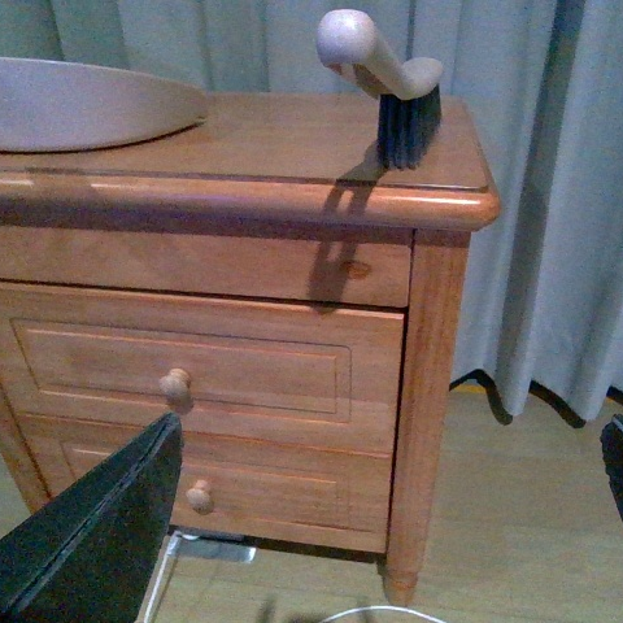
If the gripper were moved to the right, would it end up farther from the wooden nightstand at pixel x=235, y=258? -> yes
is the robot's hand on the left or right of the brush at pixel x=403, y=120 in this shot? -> left
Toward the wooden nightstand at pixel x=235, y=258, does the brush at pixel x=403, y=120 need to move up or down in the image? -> down
